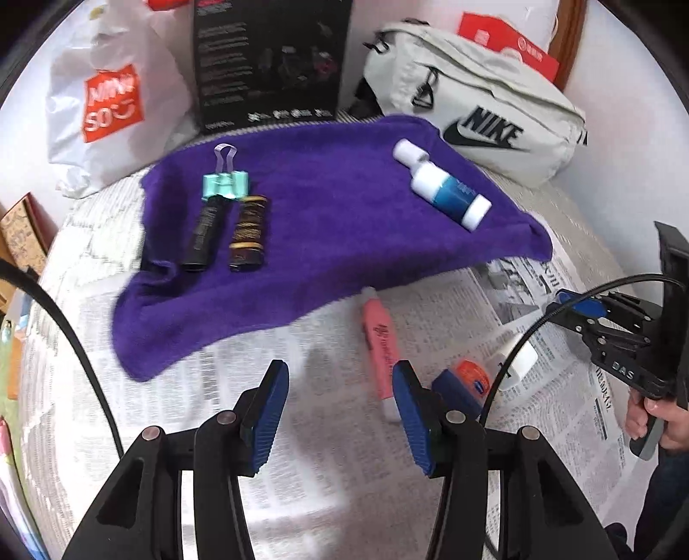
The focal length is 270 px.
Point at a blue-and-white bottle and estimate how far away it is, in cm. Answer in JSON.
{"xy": [448, 197], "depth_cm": 21.8}
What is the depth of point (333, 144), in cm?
27.4
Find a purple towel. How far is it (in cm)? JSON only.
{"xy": [336, 224], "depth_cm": 21.4}
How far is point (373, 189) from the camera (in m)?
0.247
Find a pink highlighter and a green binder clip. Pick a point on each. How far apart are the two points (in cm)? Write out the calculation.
Pink highlighter: at (381, 345), depth ≈ 15.5 cm
Green binder clip: at (225, 184), depth ≈ 21.1 cm
Offset across the image ≈ 18.7 cm
Depth offset = 21.1 − 15.5 = 5.6 cm
Distance = √(offset across the image² + depth offset²) = √(18.7² + 5.6²) = 19.5 cm
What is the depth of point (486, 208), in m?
0.204
